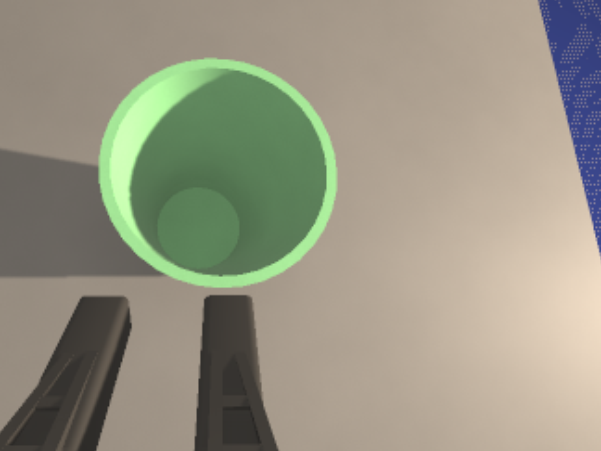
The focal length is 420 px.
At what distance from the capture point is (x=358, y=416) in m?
0.212

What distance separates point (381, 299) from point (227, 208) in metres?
0.090

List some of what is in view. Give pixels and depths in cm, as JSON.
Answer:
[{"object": "cup", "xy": [217, 173], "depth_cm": 18.7}]

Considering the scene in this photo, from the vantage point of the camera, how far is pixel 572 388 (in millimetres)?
249

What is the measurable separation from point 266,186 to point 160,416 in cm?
11.3

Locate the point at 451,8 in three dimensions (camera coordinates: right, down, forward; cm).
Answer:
(8.9, -13.4, 27.7)

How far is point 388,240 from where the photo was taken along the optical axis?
23.4 centimetres

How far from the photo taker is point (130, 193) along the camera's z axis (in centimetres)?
13.1

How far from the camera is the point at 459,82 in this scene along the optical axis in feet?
0.877

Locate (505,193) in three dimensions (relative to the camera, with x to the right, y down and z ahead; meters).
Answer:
(0.110, -0.018, 0.261)

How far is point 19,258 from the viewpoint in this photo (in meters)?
0.176

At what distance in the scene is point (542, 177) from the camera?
0.271 m

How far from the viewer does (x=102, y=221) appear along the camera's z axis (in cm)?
19.0
